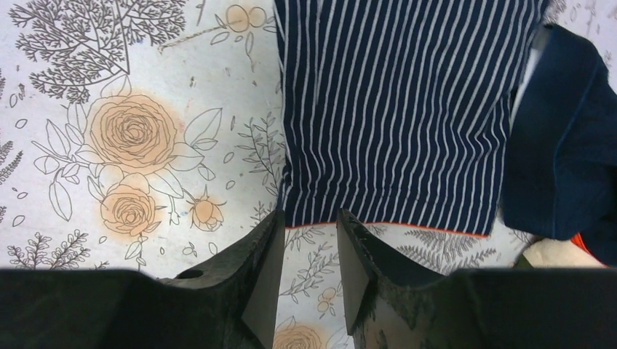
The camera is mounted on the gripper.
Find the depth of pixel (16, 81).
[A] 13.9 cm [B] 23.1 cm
A
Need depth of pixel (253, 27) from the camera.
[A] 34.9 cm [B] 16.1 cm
B
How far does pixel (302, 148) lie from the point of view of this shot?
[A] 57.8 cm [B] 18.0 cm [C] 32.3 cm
B
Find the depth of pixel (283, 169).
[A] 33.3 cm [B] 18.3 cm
B
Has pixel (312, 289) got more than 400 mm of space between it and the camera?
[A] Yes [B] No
B
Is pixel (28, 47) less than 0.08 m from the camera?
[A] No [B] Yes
A
